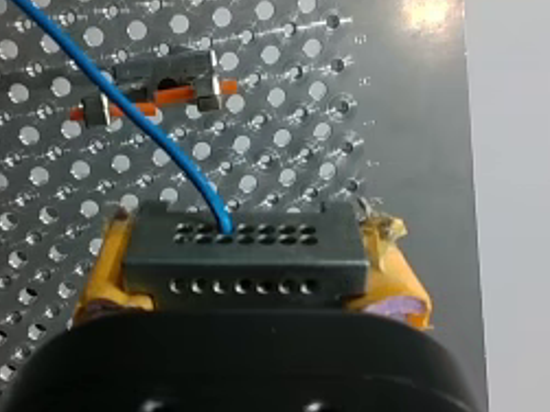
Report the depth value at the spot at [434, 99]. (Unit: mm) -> ~356 mm
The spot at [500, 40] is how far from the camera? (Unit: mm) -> ~376 mm
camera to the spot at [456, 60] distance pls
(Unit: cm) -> ~35.2 cm
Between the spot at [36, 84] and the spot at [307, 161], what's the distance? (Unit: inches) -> ~5.7 in
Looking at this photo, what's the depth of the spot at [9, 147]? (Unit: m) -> ~0.319 m
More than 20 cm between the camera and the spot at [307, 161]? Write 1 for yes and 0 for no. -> 1
